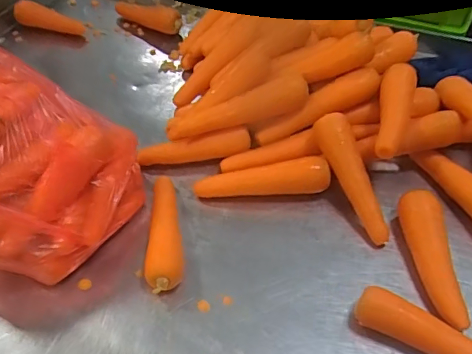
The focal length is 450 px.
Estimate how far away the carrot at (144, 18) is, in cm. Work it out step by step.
Edges: (116, 3), (181, 25)
Actual size ≈ 15.0 cm
Size in the image = √((181 - 116)² + (25 - 3)²) = 69 px
Depth = focal length × actual size / size in the image = 450 × 15.0 / 69 = 97.8 cm
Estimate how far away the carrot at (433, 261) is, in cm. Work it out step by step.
Edges: (416, 190), (451, 326)
Actual size ≈ 17.1 cm
Size in the image = √((451 - 416)² + (326 - 190)²) = 140 px
Depth = focal length × actual size / size in the image = 450 × 17.1 / 140 = 55.0 cm
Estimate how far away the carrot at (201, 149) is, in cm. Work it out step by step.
Edges: (138, 161), (250, 139)
Actual size ≈ 17.3 cm
Size in the image = √((250 - 138)² + (161 - 139)²) = 114 px
Depth = focal length × actual size / size in the image = 450 × 17.3 / 114 = 68.3 cm
